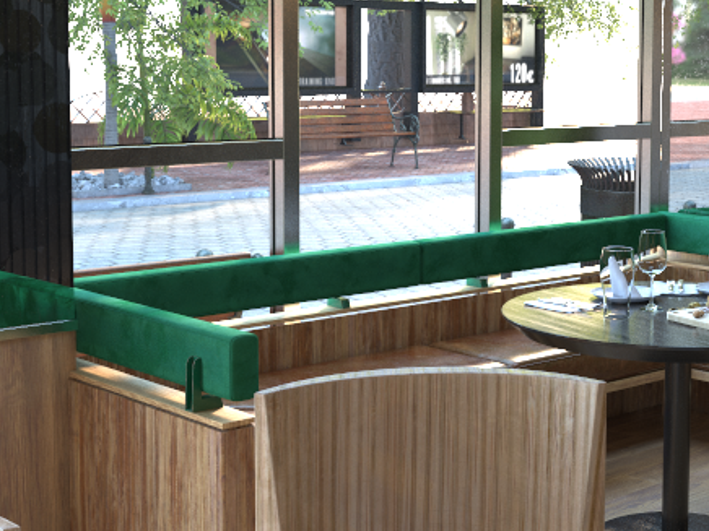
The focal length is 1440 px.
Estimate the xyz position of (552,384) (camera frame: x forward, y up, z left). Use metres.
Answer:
(1.93, -0.16, -0.26)

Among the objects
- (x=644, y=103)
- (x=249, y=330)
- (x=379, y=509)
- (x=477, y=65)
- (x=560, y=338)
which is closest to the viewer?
(x=379, y=509)

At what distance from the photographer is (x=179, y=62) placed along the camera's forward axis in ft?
15.9

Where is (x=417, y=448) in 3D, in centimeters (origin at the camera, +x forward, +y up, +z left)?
(198, -25, -9)

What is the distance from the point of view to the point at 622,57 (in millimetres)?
6129

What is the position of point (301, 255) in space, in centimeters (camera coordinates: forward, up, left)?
(498, 4, 17)

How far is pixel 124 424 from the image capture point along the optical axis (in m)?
4.01

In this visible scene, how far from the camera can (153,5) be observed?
4.75 m

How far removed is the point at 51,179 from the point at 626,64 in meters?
2.91

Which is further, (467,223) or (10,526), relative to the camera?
(467,223)

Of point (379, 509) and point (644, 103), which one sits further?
point (644, 103)

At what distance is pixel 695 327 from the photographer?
13.5 ft

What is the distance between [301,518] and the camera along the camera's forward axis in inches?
75.4

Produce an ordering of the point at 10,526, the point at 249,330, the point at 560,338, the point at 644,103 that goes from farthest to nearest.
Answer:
the point at 644,103 → the point at 249,330 → the point at 560,338 → the point at 10,526

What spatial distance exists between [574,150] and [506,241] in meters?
0.70

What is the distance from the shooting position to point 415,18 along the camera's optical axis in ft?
17.7

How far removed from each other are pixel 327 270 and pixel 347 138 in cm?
54

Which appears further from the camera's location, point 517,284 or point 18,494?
point 517,284

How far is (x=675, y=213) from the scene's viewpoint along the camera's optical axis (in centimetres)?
612

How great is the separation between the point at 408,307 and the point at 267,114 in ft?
2.86

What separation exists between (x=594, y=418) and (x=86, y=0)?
312cm

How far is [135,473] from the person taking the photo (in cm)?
398

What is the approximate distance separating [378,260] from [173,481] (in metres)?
1.55
